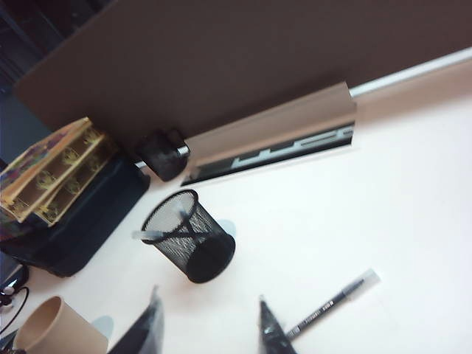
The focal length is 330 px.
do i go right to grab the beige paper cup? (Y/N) N
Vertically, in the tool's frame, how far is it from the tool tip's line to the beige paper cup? down: 0.280 meters
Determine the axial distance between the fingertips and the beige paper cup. approx. 0.176 meters
